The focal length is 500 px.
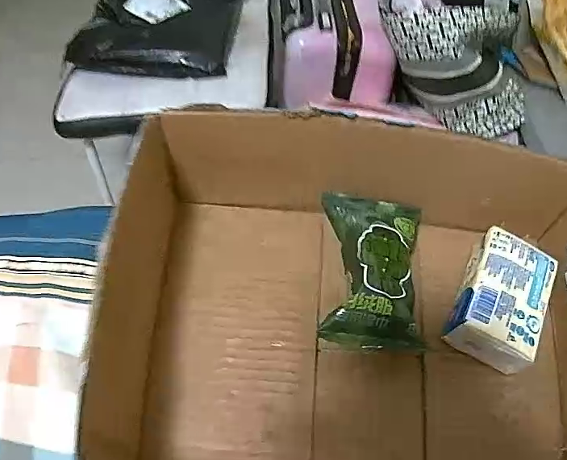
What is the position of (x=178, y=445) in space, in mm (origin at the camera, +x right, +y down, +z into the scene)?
(-72, 140, 302)

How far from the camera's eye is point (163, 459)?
29.6 cm

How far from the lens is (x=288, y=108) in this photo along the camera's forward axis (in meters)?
1.063

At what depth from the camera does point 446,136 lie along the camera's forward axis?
0.324 m

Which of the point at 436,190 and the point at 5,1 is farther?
the point at 5,1

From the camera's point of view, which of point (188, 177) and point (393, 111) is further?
point (393, 111)

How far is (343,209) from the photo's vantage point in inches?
14.39

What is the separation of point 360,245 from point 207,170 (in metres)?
0.126

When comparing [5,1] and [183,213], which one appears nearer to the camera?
[183,213]

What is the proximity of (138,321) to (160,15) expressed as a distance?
0.833 metres

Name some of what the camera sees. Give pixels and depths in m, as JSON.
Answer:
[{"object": "green packet", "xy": [373, 275], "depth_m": 0.328}, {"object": "white-and-blue tissue pack", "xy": [506, 299], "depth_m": 0.319}, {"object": "open cardboard box", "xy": [114, 335], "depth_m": 0.271}, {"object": "pink suitcase", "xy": [340, 53], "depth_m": 0.946}, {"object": "black bag", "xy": [171, 13], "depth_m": 0.950}]

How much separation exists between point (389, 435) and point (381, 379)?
4.1 cm

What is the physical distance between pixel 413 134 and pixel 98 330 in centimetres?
23.2

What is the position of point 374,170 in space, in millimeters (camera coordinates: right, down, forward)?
(65, -45, 359)

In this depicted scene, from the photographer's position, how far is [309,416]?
317 millimetres

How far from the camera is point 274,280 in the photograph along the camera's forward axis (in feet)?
1.216

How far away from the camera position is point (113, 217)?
0.902ft

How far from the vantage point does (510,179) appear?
0.349m
